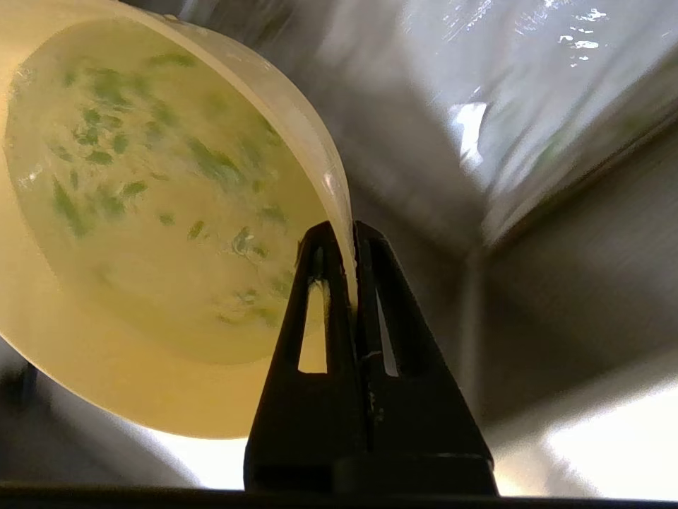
Let me know the depth of the bowl at column 80, row 212. Give it in inches. Number only.
7.4
What's the depth of the point at column 240, row 289 in this frame in inches? Number only.
7.6
Give me the range from the camera to the point at column 57, row 247. Give it in inches. Number only.
7.5
